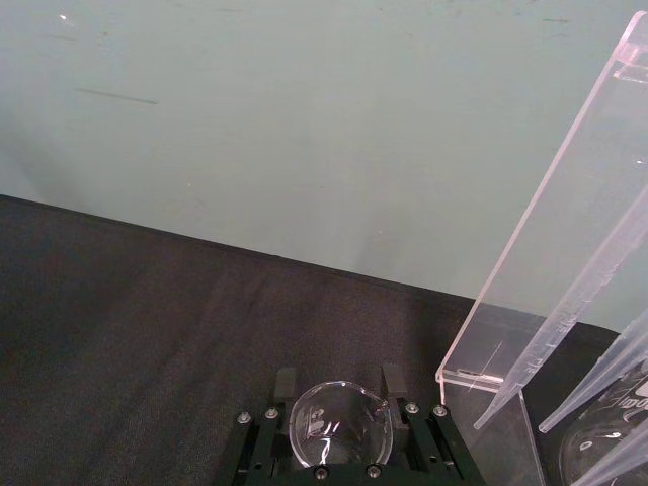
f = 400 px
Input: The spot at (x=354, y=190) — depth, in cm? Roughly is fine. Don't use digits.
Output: Fifty-six centimetres
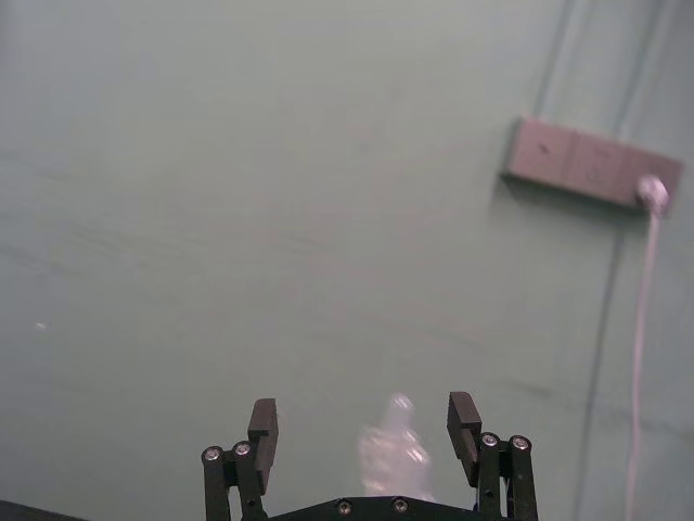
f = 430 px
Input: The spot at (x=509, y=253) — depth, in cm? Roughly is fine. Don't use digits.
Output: Sixty-five centimetres
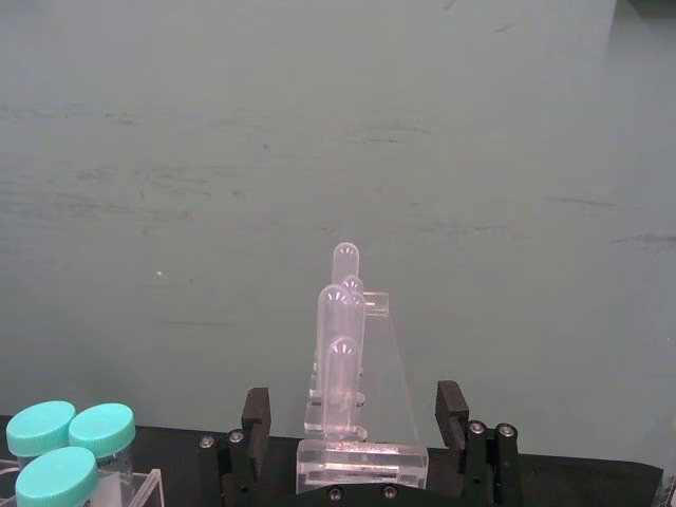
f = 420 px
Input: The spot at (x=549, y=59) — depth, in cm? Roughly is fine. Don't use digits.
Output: Fifty-four centimetres
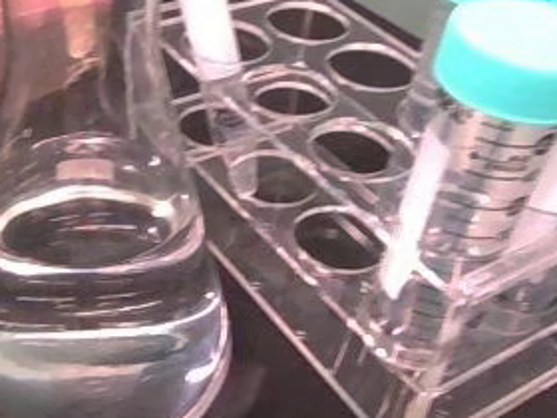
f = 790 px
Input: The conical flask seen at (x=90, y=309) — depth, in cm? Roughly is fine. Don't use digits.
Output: Nineteen centimetres
